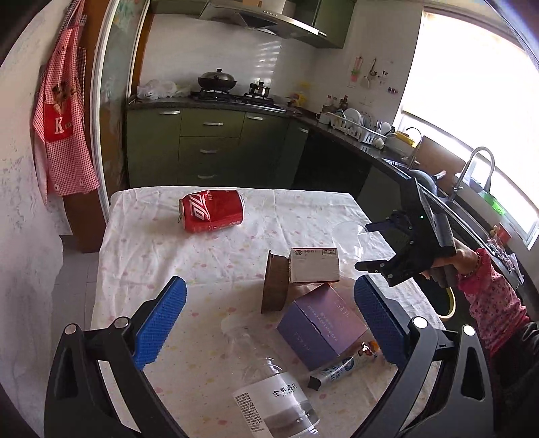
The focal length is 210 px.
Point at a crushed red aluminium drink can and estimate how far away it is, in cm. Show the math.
Position in the image: (208, 210)
Edges: (179, 213), (243, 206)
Apparent size = sqrt((243 - 179)**2 + (213 - 206)**2) = 64 px
Physical size ~ 11.3 cm
Depth = focal length * physical size / apparent size = 210 * 11.3 / 64 = 37.1 cm
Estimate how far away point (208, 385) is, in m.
0.17
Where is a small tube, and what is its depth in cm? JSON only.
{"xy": [366, 354], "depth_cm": 21.5}
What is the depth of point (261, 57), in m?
1.55
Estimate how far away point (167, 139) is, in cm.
127.8
